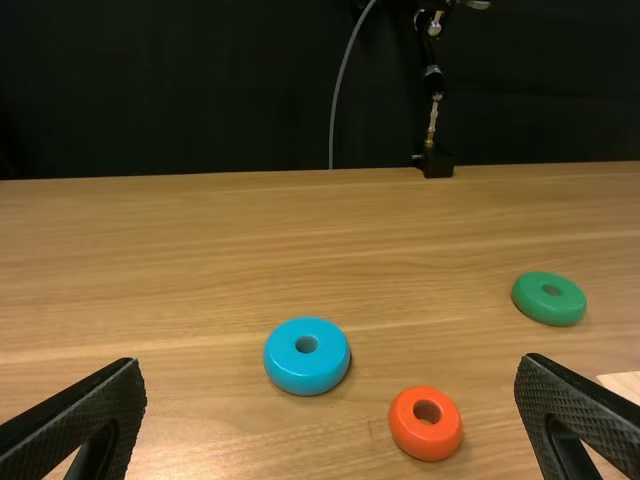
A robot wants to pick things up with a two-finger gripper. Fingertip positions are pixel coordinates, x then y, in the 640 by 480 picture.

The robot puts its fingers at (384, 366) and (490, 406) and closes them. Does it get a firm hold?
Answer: No

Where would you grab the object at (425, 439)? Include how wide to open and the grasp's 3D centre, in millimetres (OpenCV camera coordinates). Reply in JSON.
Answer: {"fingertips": [[372, 410], [478, 453]], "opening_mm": 65, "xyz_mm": [61, 118, 237]}

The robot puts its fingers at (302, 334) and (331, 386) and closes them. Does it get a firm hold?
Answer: No

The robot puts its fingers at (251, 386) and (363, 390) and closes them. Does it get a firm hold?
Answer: No

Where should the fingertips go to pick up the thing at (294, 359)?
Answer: [[250, 361], [363, 361]]

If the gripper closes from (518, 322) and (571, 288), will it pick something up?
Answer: Yes

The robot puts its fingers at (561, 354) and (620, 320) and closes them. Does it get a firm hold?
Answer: No

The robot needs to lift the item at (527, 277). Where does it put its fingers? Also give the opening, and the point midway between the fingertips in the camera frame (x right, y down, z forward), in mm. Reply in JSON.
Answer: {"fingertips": [[500, 286], [595, 323]], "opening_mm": 79, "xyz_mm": [196, 58, 343]}

